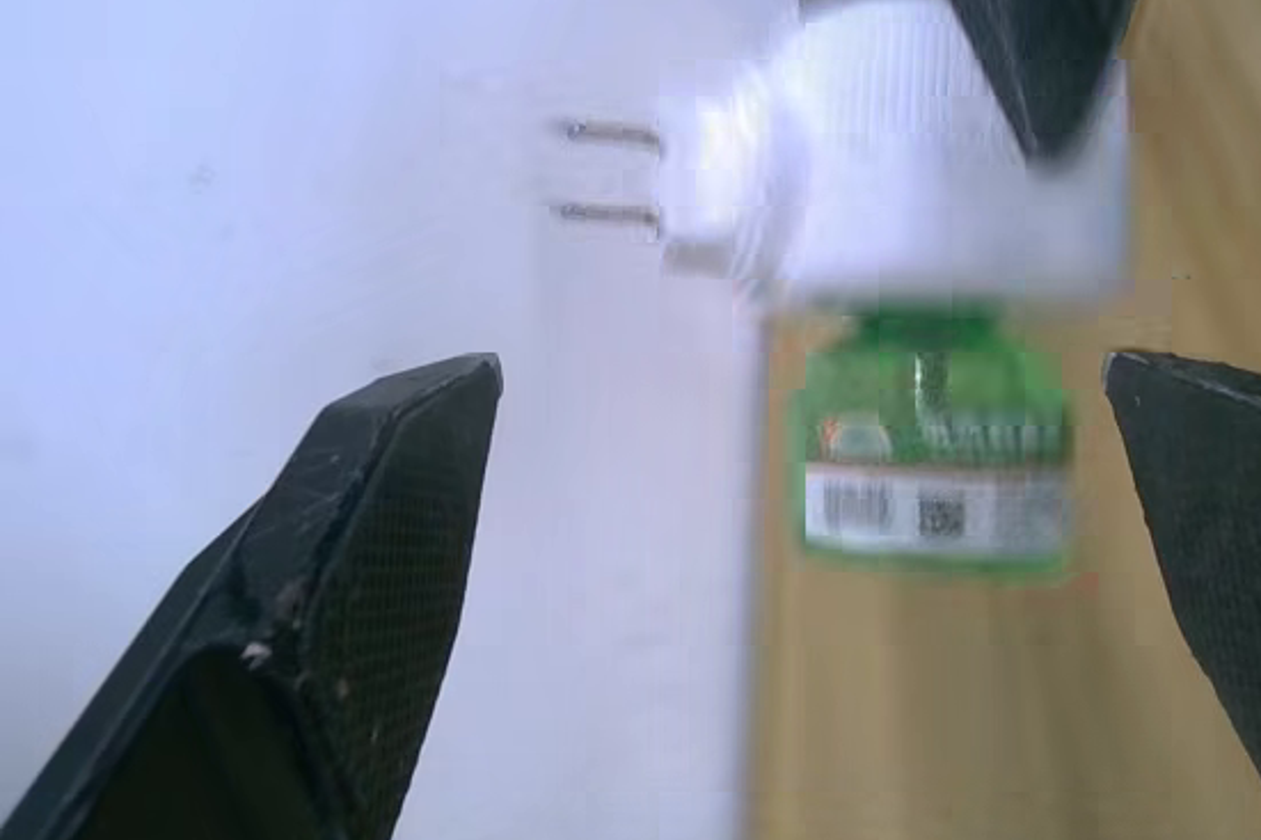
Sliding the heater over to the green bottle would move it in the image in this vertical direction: down.
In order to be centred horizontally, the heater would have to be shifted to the left.
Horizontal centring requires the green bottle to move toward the left.
